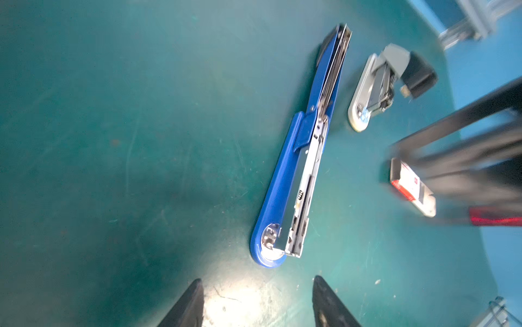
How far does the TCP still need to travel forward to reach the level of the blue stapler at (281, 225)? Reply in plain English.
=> About 53 mm along the axis.
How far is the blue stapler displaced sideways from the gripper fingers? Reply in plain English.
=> Roughly 21 mm to the right.
